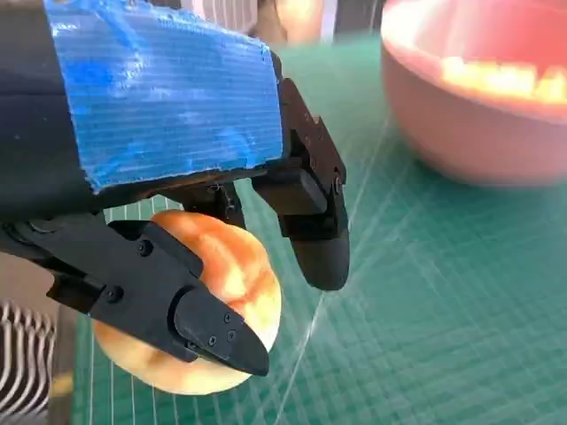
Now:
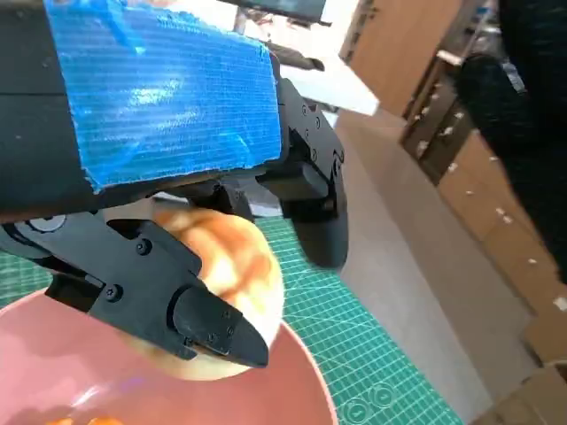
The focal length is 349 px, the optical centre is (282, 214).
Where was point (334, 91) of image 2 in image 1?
out of view
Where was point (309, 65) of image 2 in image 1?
out of view
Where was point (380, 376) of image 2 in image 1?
out of view
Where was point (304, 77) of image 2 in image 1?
out of view
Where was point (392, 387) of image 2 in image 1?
out of view
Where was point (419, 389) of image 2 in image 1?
out of view
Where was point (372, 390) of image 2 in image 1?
out of view
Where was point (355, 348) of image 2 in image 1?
out of view
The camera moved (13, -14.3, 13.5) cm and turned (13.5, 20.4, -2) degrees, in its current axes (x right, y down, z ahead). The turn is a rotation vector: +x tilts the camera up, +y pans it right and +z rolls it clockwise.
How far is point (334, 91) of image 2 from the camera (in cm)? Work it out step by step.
Match in image 1: out of view, so can't triangulate
Estimated depth ≈ 108.9 cm
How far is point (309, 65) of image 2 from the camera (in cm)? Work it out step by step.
Match in image 1: out of view, so can't triangulate
Estimated depth ≈ 115.9 cm
